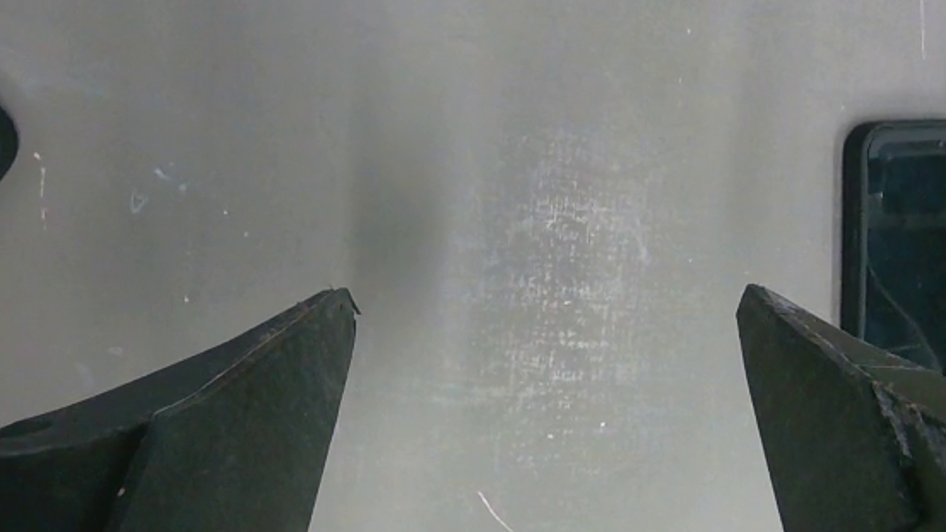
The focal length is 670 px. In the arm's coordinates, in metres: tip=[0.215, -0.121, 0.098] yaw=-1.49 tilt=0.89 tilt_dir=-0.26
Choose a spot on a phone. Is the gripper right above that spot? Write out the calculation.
Phone: pixel (916, 175)
Spot straight below the gripper: (453, 266)
Gap right in the image ≈ 0.199 m
Gap up in the image ≈ 0.032 m
Image right, in the arm's axes = (cos(yaw), sin(yaw)) = (cos(-1.49), sin(-1.49)) = (0.081, -0.997)
Image up, in the arm's axes = (-sin(yaw), cos(yaw)) = (0.997, 0.081)
Move = gap right × image right + gap up × image up = 0.199 × (0.081, -0.997) + 0.032 × (0.997, 0.081) = (0.048, -0.196) m
Target = tip + move = (0.215, -0.121) + (0.048, -0.196) = (0.263, -0.317) m
Distance to move = √(0.048² + (-0.196)²) = 0.202 m
Lined up (within 0.02 m)? 0.202 ≥ 0.02, so no
